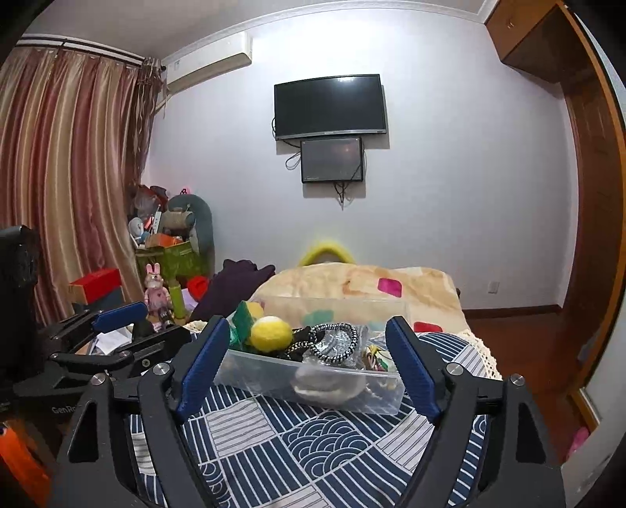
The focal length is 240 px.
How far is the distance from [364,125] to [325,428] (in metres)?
1.55

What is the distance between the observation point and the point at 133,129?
147.8cm

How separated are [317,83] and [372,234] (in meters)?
1.11

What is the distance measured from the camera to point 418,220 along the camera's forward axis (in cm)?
146.3

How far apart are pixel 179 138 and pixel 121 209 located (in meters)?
0.79

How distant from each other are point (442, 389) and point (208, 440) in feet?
0.88

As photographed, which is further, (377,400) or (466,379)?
(377,400)

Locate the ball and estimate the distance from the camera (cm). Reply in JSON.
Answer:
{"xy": [270, 332], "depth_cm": 25.9}

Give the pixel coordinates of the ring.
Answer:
(336,344)

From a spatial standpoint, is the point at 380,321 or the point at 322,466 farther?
the point at 380,321

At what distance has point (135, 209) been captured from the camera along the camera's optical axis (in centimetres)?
169.0

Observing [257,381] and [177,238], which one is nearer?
[257,381]

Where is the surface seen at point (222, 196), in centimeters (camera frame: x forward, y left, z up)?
(175.1, 64.7, 48.5)

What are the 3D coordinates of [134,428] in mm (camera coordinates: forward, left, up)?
(191, 221, -216)

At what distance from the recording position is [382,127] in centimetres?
130.4

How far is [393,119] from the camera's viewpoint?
4.334ft

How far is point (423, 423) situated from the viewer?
19.5 cm

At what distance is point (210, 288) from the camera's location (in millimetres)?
880

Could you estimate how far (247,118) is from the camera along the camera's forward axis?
154.3 cm
